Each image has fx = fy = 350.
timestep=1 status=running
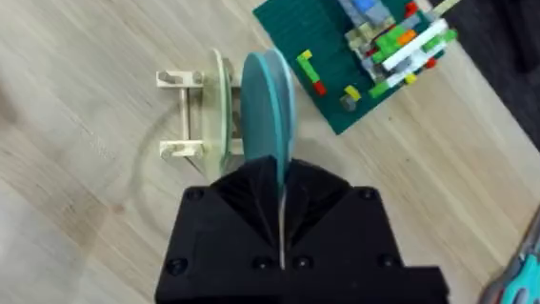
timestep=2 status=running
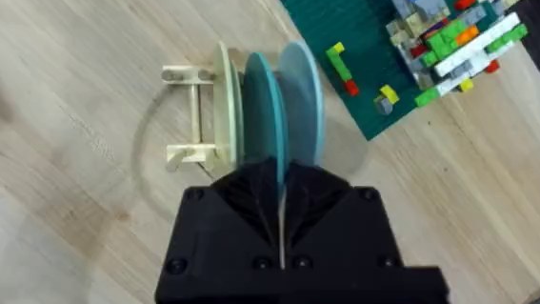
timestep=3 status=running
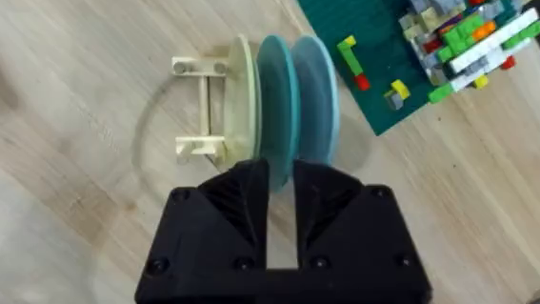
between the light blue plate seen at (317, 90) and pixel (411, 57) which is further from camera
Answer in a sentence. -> In this photo, of the light blue plate seen at (317, 90) and pixel (411, 57), the more distant one is pixel (411, 57).
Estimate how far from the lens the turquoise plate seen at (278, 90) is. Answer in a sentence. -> The camera is separated from the turquoise plate seen at (278, 90) by 222 mm.
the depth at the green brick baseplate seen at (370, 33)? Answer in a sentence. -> In this image, the depth of the green brick baseplate seen at (370, 33) is roughly 310 mm.
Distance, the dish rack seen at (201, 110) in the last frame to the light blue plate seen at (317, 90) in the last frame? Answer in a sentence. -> The distance separating the dish rack seen at (201, 110) in the last frame and the light blue plate seen at (317, 90) in the last frame is roughly 123 mm.
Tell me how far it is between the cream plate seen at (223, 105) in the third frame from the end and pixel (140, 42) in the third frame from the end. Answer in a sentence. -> The direct distance between the cream plate seen at (223, 105) in the third frame from the end and pixel (140, 42) in the third frame from the end works out to 156 mm.
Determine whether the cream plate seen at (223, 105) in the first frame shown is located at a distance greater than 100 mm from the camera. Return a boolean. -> true
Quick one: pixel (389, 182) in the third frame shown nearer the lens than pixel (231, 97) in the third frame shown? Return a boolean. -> false
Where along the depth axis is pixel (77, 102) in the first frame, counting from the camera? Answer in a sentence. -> Pixel (77, 102) in the first frame is at a depth of 341 mm.
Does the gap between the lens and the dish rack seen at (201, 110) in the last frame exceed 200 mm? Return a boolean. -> true
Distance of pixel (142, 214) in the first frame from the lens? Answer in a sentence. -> The z-distance from the camera to pixel (142, 214) in the first frame is 364 mm.
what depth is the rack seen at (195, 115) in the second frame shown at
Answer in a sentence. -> The rack seen at (195, 115) in the second frame shown is at a depth of 306 mm.
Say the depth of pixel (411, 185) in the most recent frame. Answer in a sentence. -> The z-distance from the camera to pixel (411, 185) in the most recent frame is 354 mm.
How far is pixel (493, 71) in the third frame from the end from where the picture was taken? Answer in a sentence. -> The camera is separated from pixel (493, 71) in the third frame from the end by 1384 mm.
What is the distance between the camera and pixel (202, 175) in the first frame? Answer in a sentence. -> Along the camera's viewing axis, pixel (202, 175) in the first frame is 370 mm out.
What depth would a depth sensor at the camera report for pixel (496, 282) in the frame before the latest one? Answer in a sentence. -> Pixel (496, 282) in the frame before the latest one is at a depth of 395 mm.
